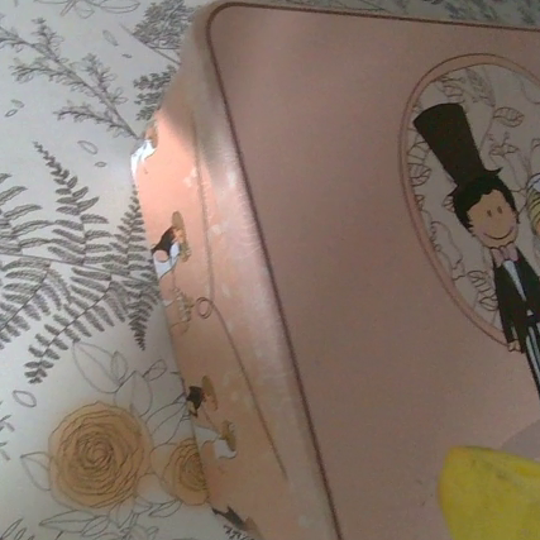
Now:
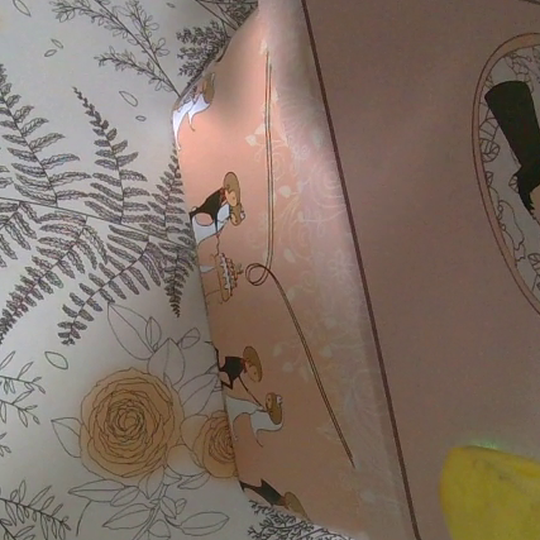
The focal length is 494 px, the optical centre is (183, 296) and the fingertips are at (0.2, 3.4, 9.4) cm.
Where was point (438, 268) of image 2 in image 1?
[364, 294]
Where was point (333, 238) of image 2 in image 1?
[252, 274]
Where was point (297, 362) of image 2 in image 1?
[241, 391]
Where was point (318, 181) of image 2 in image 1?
[235, 220]
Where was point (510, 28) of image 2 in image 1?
[438, 53]
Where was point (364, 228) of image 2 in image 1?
[282, 262]
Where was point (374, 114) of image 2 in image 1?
[292, 151]
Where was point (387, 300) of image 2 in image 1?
[308, 329]
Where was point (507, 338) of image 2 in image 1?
[446, 357]
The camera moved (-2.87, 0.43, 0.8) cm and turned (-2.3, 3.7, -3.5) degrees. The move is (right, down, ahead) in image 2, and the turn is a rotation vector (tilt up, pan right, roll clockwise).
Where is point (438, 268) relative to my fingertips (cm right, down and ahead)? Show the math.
In image 1: (364, 294)
Lens distortion: small
With the camera's turn undone = (364, 294) rotated by (2.3, -3.7, 3.5) degrees = (329, 284)
Disparity in x = 329 - 438 = -109 px
Pixels from centre = 329 - 183 = 146 px
Depth = (focal length · move right - pixels from centre · move ahead) / disparity = (494 · (-2.87) - 146 · 0.8) / (-109) = (-1417.78 - 116.8) / (-109) = -1534.58 / (-109) = 14.1 cm
Right of the camera = (x - centre x) · depth / focal length = (438 - 183) · 14.1 / 494 = 7.3 cm
Down from the camera = (y - centre y) · depth / focal length = (268 - 296) · 14.1 / 494 = -0.8 cm
From the fingertips = (right, down, depth) - fingertips = (7.3, -0.8, 14.1) - (0.2, 3.4, 9.4) = (7.1, -4.2, 4.7) cm
If I closed now, would that point be between the fingertips? no
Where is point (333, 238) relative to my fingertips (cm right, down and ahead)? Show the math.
In image 1: (252, 274)
Lens distortion: small
With the camera's turn undone = (252, 274) rotated by (2.3, -3.7, 3.5) degrees = (222, 258)
Disparity in x = 222 - 333 = -111 px
Pixels from centre = 222 - 183 = 39 px
Depth = (focal length · move right - pixels from centre · move ahead) / disparity = (494 · (-2.87) - 39 · 0.8) / (-111) = (-1417.78 - 31.2) / (-111) = -1448.98 / (-111) = 13.1 cm
Right of the camera = (x - centre x) · depth / focal length = (333 - 183) · 13.1 / 494 = 4.0 cm
Down from the camera = (y - centre y) · depth / focal length = (238 - 296) · 13.1 / 494 = -1.5 cm
From the fingertips = (right, down, depth) - fingertips = (4.0, -1.5, 13.1) - (0.2, 3.4, 9.4) = (3.8, -4.9, 3.7) cm
If I closed now, would that point be between the fingertips? no
